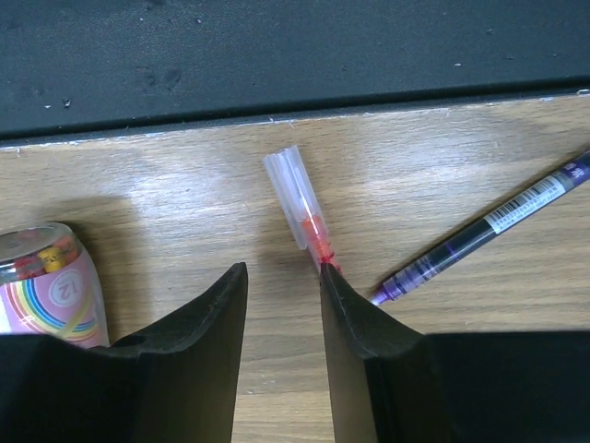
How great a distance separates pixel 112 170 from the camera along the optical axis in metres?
0.158

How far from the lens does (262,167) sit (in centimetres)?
15.3

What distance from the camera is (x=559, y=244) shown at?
0.507 feet

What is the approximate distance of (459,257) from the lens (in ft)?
0.498

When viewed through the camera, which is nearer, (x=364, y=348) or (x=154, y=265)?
(x=364, y=348)

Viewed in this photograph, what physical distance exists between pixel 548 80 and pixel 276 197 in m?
0.114

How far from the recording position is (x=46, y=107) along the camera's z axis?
5.97 inches

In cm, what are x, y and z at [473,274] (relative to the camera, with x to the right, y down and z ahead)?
(7.9, 2.3, 16.2)

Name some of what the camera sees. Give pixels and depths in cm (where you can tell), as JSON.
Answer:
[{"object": "purple pen", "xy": [479, 236], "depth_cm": 14.8}, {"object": "rainbow-labelled pink tube", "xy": [47, 277], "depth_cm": 13.7}, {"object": "clear-capped red pen", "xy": [297, 202]}]

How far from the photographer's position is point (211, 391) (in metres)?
0.087

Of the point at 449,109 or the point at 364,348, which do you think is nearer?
the point at 364,348

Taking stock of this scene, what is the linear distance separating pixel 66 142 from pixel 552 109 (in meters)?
0.199

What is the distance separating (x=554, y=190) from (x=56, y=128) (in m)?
0.207

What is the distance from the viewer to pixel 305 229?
0.158 meters

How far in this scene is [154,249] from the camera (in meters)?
0.169

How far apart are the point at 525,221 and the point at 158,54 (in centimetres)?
16.5

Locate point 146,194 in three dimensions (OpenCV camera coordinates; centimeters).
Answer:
(-6.7, -1.3, 16.1)

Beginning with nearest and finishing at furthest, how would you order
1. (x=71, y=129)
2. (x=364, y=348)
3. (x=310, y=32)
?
(x=364, y=348) < (x=310, y=32) < (x=71, y=129)
